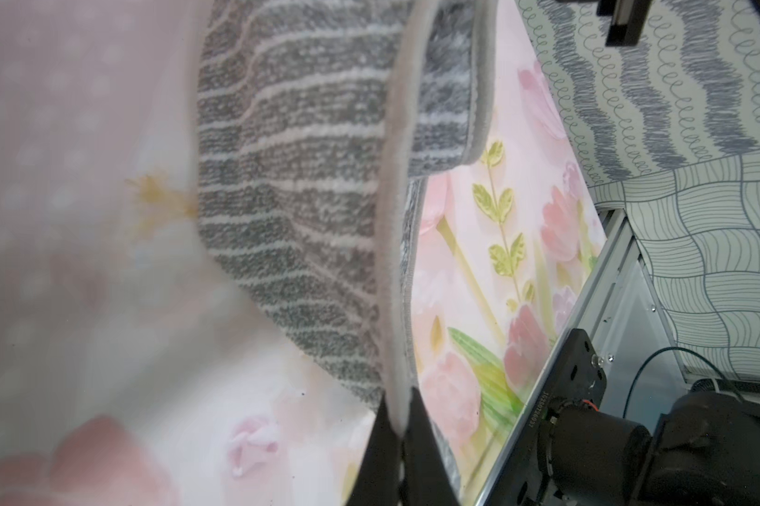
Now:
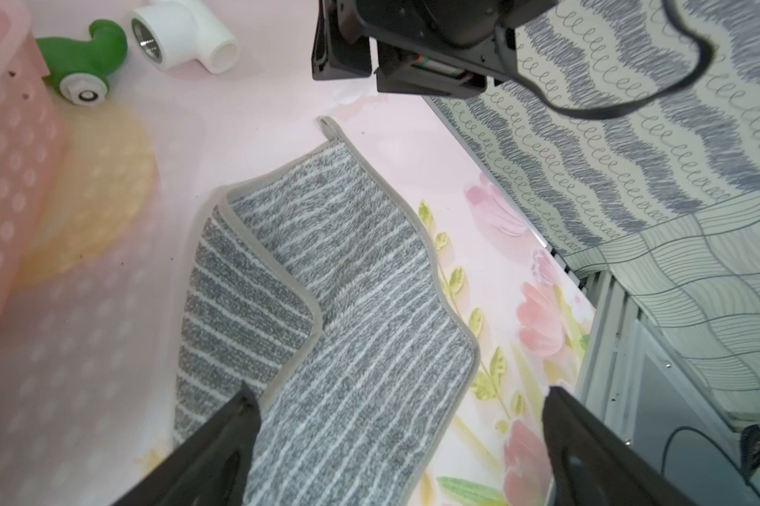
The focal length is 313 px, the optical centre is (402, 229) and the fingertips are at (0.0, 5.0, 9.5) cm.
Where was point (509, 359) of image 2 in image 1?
[528, 248]
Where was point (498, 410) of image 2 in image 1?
[511, 289]
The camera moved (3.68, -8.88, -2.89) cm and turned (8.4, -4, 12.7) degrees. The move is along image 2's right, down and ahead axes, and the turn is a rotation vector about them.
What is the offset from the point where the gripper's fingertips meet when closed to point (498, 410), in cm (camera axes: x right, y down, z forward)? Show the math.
Same point in image 1: (511, 289)
Lens distortion: small, but non-square pixels can throw off triangulation
Estimated depth ≈ 27.7 cm
Right of the camera ≈ 8.5 cm
Down from the camera ≈ 15.1 cm
From the fingertips = (right, down, depth) − fingertips = (8.5, 15.1, 27.7) − (0.0, 5.0, 9.5) = (8.5, 10.1, 18.2) cm
Between the fingers? no
